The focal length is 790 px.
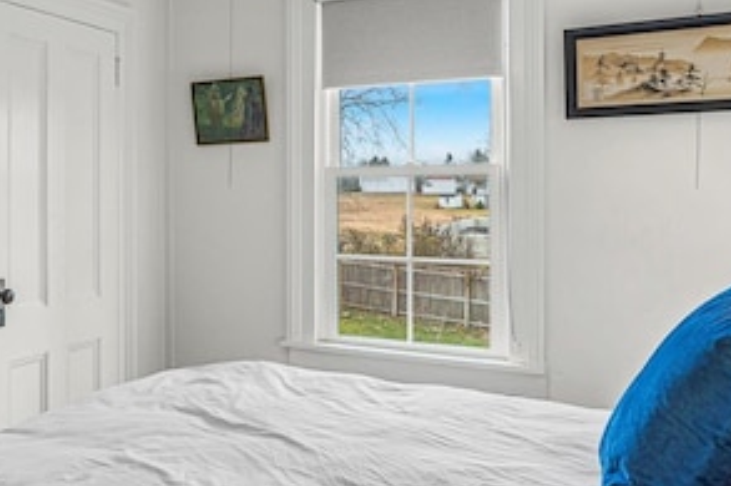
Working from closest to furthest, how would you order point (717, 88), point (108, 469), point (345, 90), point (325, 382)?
point (108, 469) < point (325, 382) < point (717, 88) < point (345, 90)

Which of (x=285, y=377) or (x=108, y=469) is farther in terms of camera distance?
(x=285, y=377)

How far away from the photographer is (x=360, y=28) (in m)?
3.56

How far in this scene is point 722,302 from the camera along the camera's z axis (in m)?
1.65

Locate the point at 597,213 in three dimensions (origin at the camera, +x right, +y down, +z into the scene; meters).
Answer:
(0.87, -0.12, 3.27)

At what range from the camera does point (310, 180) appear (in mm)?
3657

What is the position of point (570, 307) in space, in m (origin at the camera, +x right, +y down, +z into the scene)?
(0.77, 0.25, 3.31)

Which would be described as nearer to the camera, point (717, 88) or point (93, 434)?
point (93, 434)

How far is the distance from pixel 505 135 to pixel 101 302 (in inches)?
74.8

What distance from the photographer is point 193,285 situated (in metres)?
3.86

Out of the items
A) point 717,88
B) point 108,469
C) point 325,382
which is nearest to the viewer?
point 108,469

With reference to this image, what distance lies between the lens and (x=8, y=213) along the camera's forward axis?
9.58 feet

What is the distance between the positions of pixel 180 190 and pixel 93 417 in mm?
2054

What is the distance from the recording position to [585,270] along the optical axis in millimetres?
3289

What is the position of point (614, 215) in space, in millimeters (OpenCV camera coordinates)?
(926, -110, 3253)

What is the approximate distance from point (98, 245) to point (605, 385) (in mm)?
2169

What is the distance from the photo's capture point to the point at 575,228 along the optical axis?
3.30 m

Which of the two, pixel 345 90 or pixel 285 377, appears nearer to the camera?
pixel 285 377

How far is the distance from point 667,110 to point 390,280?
1.29 m

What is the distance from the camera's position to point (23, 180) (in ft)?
9.83

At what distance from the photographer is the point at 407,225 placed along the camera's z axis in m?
3.60

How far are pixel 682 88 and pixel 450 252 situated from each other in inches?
42.1

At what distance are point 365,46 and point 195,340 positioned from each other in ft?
5.35
